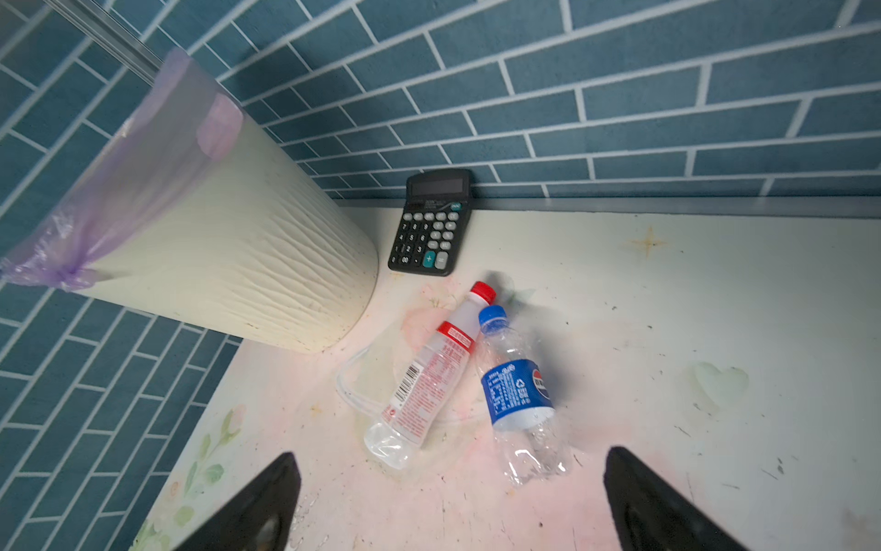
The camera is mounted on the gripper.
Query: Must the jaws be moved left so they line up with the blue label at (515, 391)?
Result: No.
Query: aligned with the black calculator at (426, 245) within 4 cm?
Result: No.
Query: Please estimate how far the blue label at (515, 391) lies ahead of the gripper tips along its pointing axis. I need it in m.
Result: 0.14 m.
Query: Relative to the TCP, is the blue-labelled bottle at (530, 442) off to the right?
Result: Yes.
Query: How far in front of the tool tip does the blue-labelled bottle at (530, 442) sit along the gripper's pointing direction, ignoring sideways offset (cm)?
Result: 11 cm.
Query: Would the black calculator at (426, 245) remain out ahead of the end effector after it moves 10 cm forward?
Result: Yes.
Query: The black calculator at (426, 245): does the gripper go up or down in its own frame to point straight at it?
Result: Down.
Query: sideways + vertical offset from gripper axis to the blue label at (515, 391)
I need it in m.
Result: Right 0.06 m, down 0.11 m.
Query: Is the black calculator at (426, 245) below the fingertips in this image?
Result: No.
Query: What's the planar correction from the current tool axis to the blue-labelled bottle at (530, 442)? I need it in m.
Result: Right 0.07 m, down 0.12 m.
